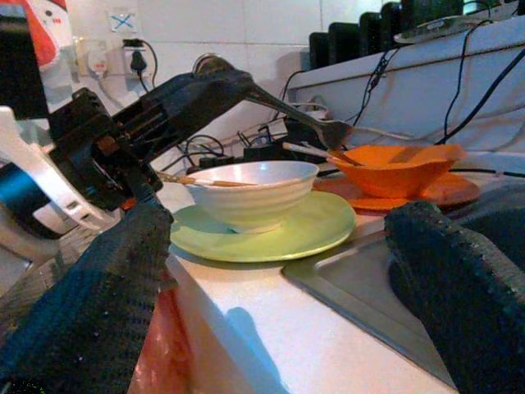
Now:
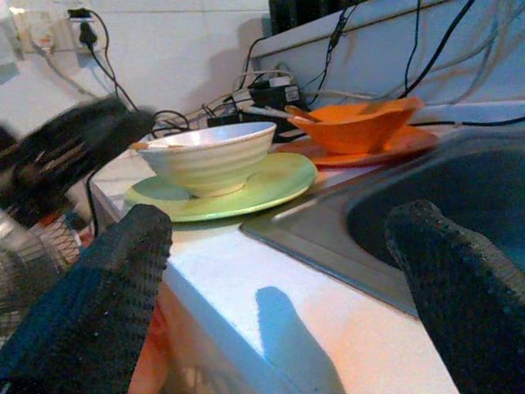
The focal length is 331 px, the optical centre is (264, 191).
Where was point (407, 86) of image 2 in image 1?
[447, 131]
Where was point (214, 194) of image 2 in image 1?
[254, 231]
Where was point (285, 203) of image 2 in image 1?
[326, 251]
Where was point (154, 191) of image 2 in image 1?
[193, 221]
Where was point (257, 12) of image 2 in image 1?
[297, 46]
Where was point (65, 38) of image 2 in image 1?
[117, 65]
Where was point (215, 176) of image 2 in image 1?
[257, 216]
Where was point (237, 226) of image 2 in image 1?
[279, 269]
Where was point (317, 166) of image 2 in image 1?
[355, 209]
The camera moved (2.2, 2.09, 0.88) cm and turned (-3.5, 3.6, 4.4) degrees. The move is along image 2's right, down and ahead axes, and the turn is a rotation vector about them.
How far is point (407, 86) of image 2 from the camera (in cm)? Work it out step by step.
Match in image 1: (447, 131)
Lens distortion: small
Without the rotation = (447, 131) rotated by (3.5, -3.6, -4.4) degrees = (417, 99)
Disparity in y = 99 − 86 = 13 px
Pixels from centre = 99 − 191 = -92 px
Depth = (focal length × move down − pixels from centre × move ahead) / disparity = (331 × 2.09 − (-92) × 0.88) / 13 = (691.79 − (-80.96)) / 13 = 772.75 / 13 = 59.4 cm
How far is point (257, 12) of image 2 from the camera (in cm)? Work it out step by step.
Match in image 1: (297, 46)
Lens distortion: small
Without the rotation = (297, 46) rotated by (3.5, -3.6, -4.4) degrees = (264, 20)
Disparity in y = 20 − 12 = 8 px, too small to triangulate
Depth by eye ≈ 94.9 cm
